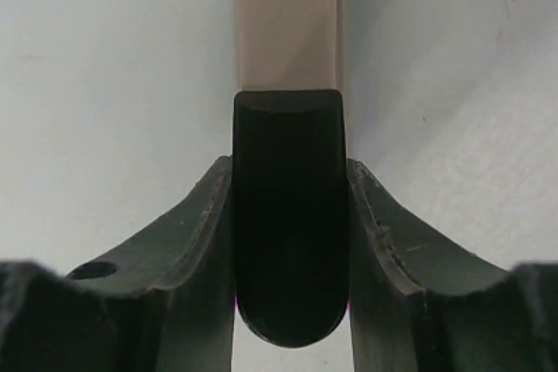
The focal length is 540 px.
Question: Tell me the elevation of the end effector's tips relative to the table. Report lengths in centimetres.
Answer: 3.4 centimeters

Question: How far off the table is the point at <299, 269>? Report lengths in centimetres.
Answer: 5.8 centimeters

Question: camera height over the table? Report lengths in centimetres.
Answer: 17.5 centimeters

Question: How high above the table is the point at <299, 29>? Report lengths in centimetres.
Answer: 4.0 centimeters

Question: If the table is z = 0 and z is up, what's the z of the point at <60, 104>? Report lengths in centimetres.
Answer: 0.0 centimeters

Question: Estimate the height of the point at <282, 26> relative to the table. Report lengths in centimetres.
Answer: 4.1 centimeters

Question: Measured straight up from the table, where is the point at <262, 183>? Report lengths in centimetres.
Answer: 5.6 centimeters

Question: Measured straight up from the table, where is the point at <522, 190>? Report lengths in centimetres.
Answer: 0.0 centimeters

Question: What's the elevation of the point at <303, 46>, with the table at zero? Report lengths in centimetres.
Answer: 4.1 centimeters

